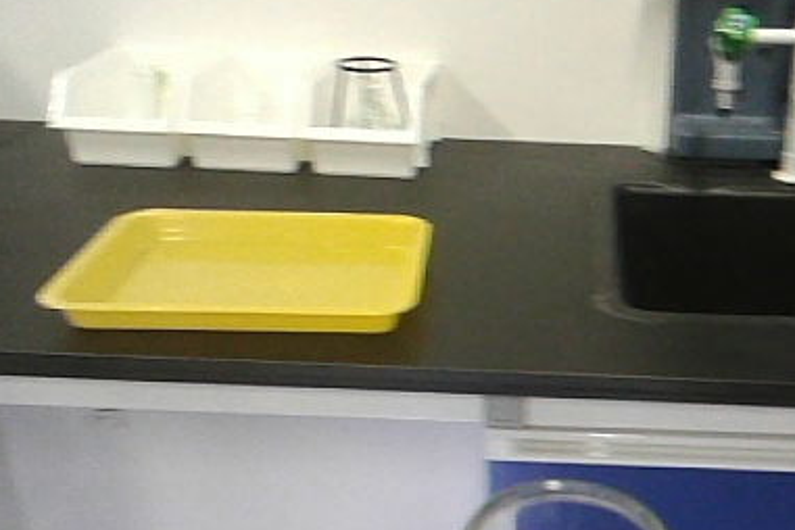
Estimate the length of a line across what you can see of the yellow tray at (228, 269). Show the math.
Real size ≈ 34.0 cm
Edges: (64, 267), (422, 273)
Size in pixels = √((422 − 64)² + (273 − 267)²) = 358 px
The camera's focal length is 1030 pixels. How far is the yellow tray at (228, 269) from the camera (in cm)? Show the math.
Distance = focal length × real size / size in pixels = 1030 × 34.0 / 358 = 97.8 cm
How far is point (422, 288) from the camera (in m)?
1.057
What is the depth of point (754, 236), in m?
1.392
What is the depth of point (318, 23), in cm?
150.3
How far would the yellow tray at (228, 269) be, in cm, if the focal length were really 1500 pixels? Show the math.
Distance = focal length × real size / size in pixels = 1500 × 34.0 / 358 = 142.5 cm
